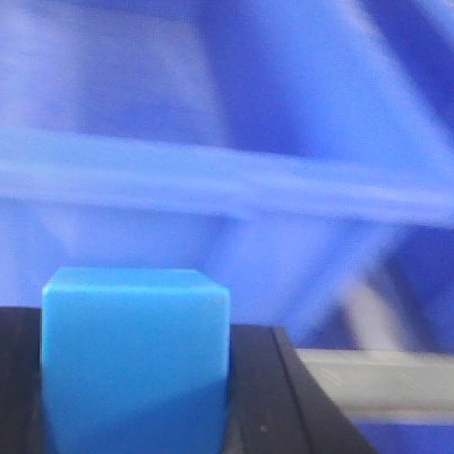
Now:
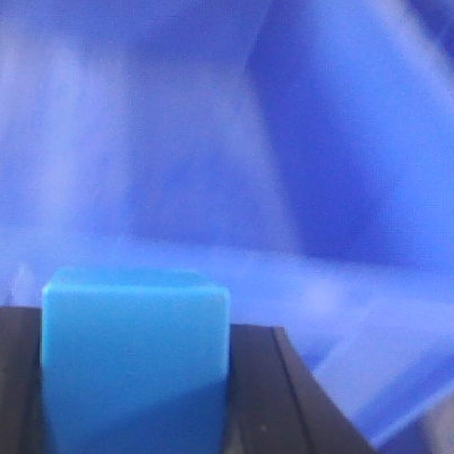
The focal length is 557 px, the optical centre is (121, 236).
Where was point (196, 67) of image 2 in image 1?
[144, 15]
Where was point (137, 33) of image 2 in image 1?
out of view
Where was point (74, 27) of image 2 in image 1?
out of view
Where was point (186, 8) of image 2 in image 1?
out of view
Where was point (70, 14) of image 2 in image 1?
out of view
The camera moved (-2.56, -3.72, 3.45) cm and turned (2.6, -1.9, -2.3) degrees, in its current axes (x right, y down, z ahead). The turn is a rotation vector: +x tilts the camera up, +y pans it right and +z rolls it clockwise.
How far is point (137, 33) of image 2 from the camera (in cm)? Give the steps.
In image 1: out of view, so can't triangulate
Estimated depth ~ 60.8 cm
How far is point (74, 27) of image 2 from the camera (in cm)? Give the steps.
In image 1: out of view, so can't triangulate
Estimated depth ~ 59.8 cm
